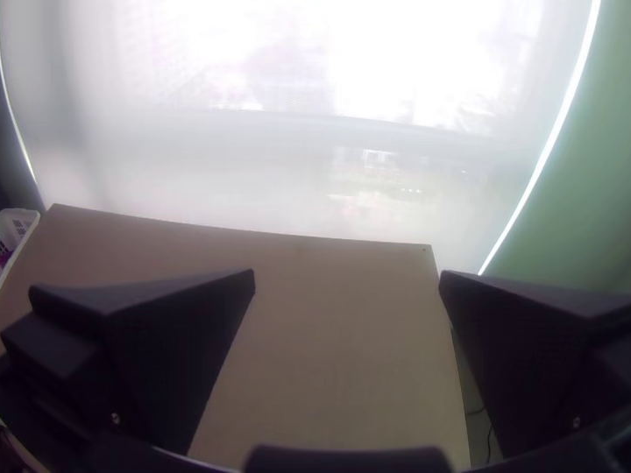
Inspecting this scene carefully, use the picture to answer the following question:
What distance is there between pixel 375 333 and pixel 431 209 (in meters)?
0.410

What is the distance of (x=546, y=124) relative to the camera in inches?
21.61

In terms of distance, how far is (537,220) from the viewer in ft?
2.514

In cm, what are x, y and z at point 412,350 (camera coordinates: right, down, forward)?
(17.4, 21.9, 51.5)

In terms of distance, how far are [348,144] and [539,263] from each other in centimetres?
87.2

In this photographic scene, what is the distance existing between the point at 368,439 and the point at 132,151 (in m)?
0.907

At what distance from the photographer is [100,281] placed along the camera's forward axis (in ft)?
1.901

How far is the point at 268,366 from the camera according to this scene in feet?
1.625

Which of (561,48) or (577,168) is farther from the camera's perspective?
(577,168)

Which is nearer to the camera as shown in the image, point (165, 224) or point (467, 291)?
point (467, 291)

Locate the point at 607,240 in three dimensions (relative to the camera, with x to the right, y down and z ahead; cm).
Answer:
(119.1, 6.6, 80.3)

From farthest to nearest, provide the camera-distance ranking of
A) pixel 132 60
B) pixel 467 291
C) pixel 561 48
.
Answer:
1. pixel 132 60
2. pixel 561 48
3. pixel 467 291

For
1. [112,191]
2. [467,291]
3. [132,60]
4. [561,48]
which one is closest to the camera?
[467,291]

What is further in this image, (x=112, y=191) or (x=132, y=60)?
(x=112, y=191)

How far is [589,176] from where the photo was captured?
2.044ft

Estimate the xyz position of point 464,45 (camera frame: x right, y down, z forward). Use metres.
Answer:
(0.296, -0.386, 0.465)

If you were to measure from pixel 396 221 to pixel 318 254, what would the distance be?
0.281 m

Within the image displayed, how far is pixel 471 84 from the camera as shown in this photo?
525mm

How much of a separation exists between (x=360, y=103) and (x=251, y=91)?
0.800 feet

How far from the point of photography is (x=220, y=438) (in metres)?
0.397

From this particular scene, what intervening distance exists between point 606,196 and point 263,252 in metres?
1.114

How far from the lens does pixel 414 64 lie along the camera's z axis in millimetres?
517

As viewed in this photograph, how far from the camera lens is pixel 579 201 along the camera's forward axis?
69.4 cm
